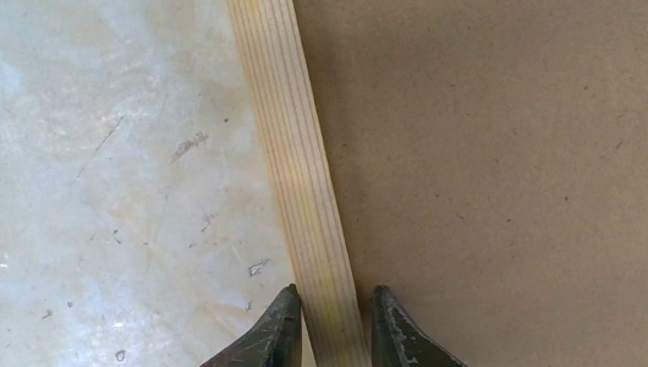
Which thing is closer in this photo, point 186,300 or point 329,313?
point 329,313

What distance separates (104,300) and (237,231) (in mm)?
42

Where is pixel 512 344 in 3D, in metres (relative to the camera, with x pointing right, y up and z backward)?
(0.059, -0.050, -0.159)

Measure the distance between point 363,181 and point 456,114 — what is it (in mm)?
32

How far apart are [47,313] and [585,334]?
161 millimetres

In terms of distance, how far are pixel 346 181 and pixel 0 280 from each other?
0.10 m

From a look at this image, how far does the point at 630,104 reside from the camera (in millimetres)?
152

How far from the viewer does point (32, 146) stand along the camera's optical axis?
142 millimetres

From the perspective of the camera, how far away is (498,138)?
15.0 cm

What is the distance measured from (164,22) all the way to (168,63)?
0.01 m

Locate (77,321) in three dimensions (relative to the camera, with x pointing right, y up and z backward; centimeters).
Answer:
(-6.9, -3.9, -14.9)

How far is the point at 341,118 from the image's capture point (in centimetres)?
14.5

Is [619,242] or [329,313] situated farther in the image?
[619,242]

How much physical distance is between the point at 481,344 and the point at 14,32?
154 mm

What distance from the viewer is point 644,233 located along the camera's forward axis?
0.16m

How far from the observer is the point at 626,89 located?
15.2 centimetres

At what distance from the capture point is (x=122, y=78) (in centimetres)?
14.2

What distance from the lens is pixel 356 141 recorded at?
14.6 cm

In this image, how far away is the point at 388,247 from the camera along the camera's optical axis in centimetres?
15.1

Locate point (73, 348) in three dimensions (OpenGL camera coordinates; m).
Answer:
(-0.071, -0.047, -0.150)
